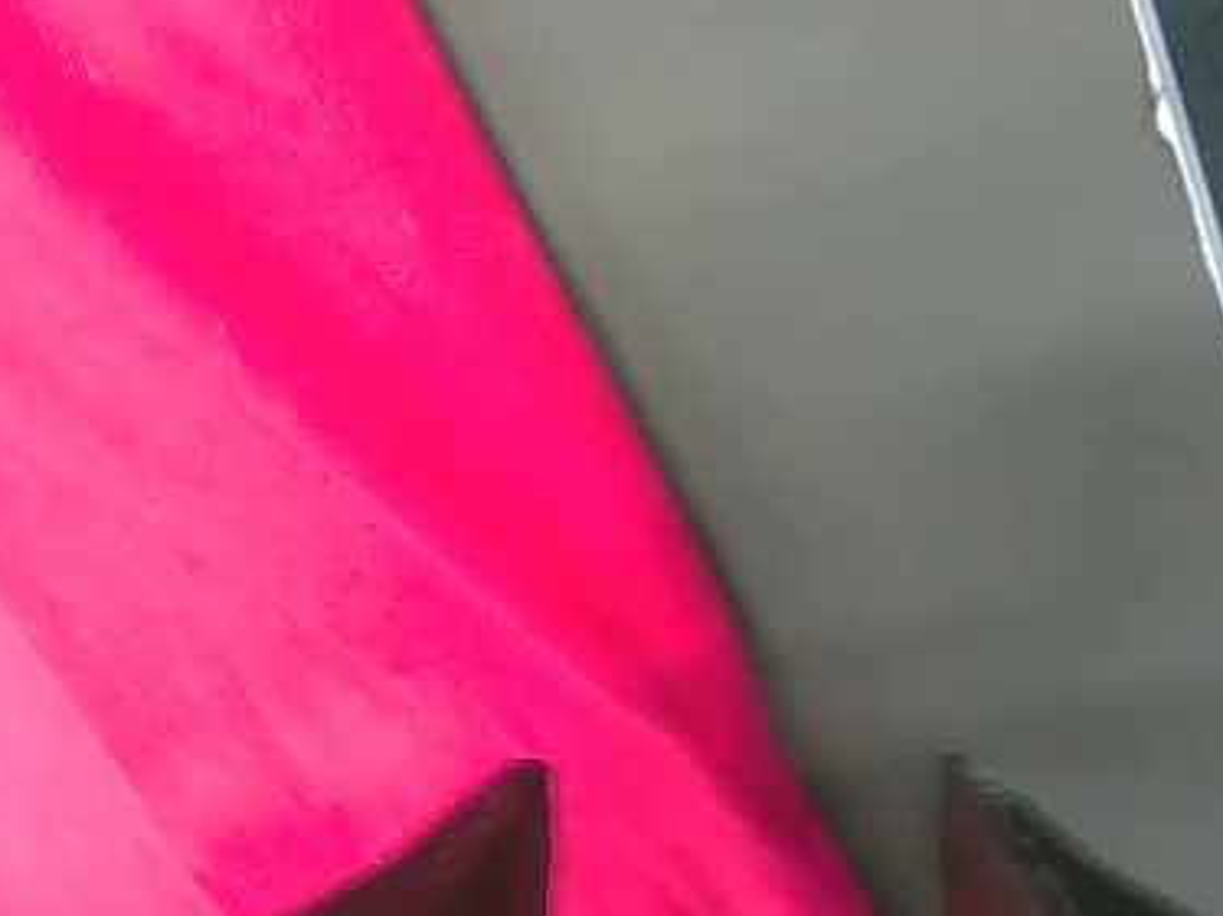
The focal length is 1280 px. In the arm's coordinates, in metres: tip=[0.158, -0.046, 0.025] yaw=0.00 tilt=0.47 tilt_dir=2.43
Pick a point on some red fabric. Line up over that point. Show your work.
Red fabric: pixel (168, 495)
Going straight down, the gripper lands at: (779, 731)
Error right in the picture ~ -0.087 m
Error up in the picture ~ 0.020 m
Picture right, in the arm's axes = (cos(yaw), sin(yaw)) = (cos(0.00), sin(0.00)) = (1.000, 0.000)
Picture up, in the arm's axes = (-sin(yaw), cos(yaw)) = (0.000, 1.000)
Move = error right * picture right + error up * picture up = -0.087 * (1.000, 0.000) + 0.020 * (0.000, 1.000) = (-0.087, 0.020) m
Goal = tip + move = (0.158, -0.046) + (-0.087, 0.020) = (0.071, -0.026) m
Distance to move = sqrt((-0.087)**2 + 0.020**2) = 0.089 m
Lined up to begin with (within 0.02 m)? 0.089 >= 0.02, so no
